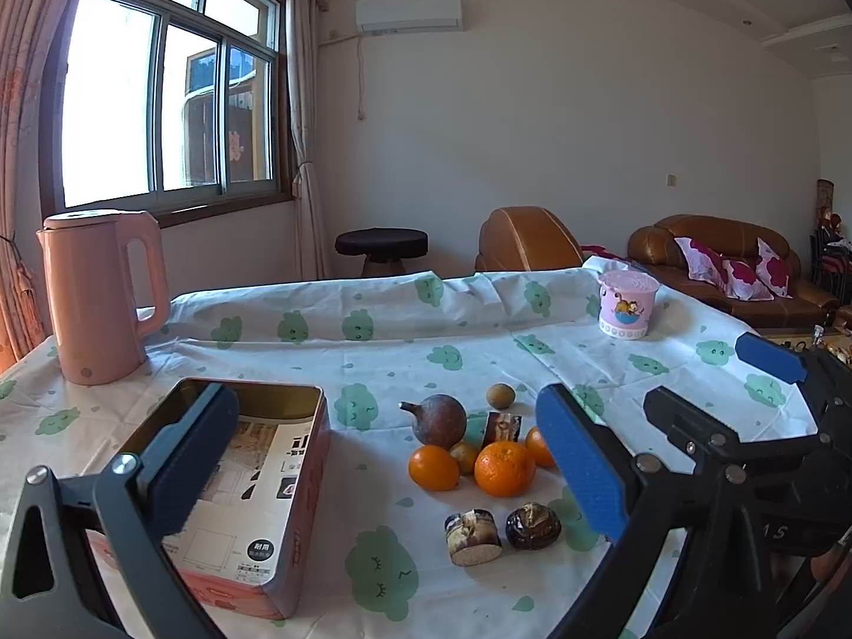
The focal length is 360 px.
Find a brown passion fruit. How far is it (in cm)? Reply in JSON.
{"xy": [438, 420], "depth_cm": 26.9}
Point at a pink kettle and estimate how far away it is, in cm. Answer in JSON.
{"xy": [101, 293], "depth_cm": 34.7}
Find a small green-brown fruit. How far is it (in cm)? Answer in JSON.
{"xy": [499, 396], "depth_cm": 33.2}
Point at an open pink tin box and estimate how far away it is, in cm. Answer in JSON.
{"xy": [255, 481], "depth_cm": 24.1}
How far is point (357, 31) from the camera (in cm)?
227.0
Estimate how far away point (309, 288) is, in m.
0.534
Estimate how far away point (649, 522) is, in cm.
4.4
